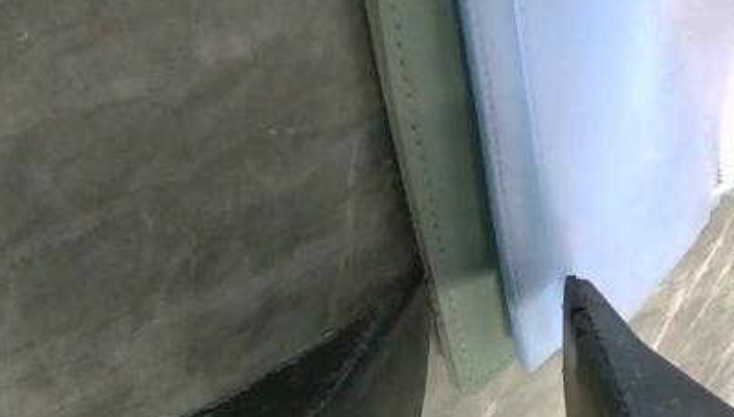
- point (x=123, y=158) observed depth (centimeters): 10.9
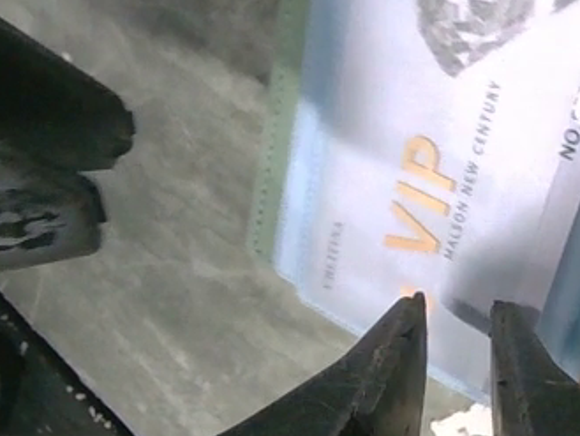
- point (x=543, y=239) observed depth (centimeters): 13.7
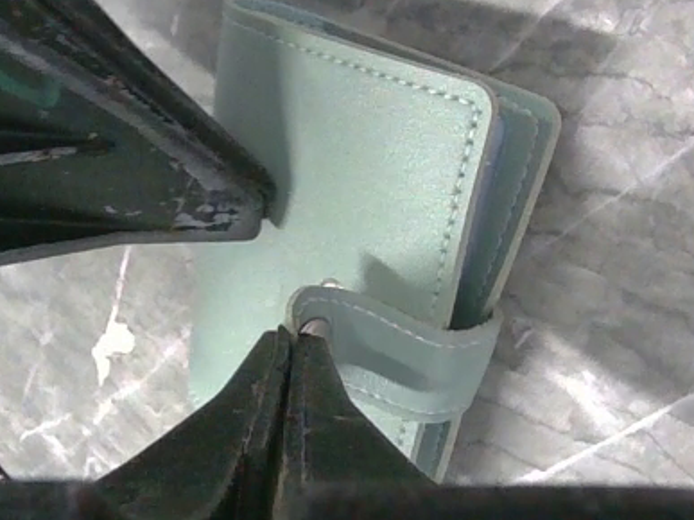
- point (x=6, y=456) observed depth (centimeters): 34.1
